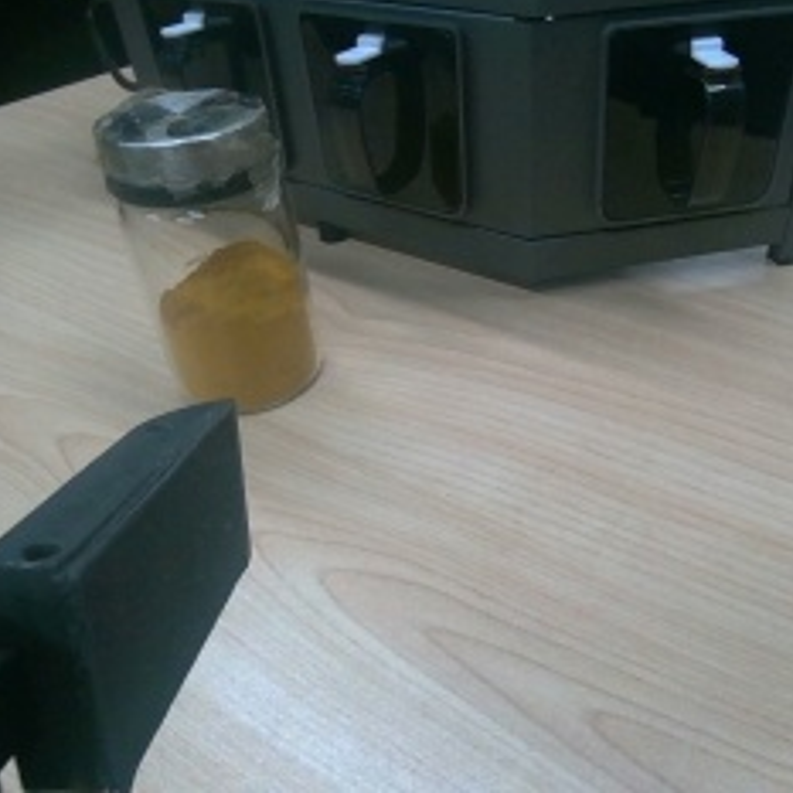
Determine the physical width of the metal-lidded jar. About 5.4 centimeters.
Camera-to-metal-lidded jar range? About 24.8 centimeters.
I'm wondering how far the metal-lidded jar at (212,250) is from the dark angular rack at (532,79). About 13.6 centimeters.
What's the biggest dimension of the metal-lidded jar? About 11.8 centimeters.
